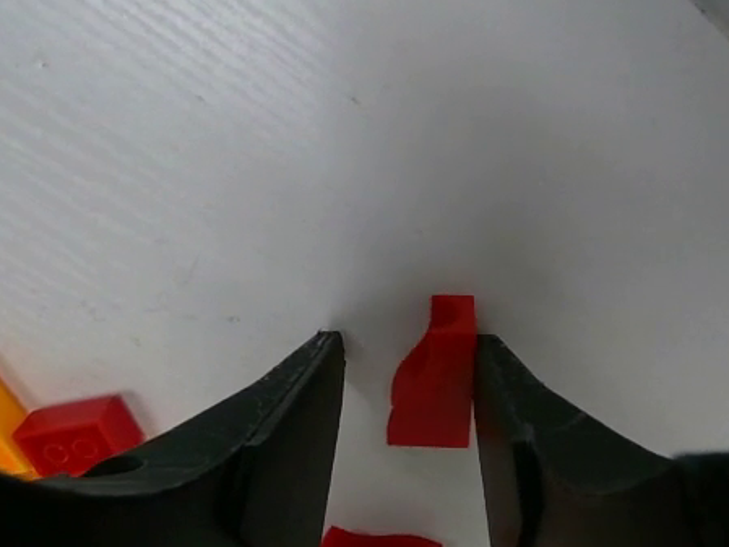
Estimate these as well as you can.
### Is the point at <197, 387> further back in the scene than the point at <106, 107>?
Yes

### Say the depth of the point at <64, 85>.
128 millimeters

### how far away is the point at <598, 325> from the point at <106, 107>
114 millimeters

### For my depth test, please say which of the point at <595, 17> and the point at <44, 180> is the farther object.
The point at <44, 180>

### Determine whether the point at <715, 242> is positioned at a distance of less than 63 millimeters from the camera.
No

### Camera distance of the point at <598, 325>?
142 millimeters

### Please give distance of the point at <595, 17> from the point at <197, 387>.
122 millimeters

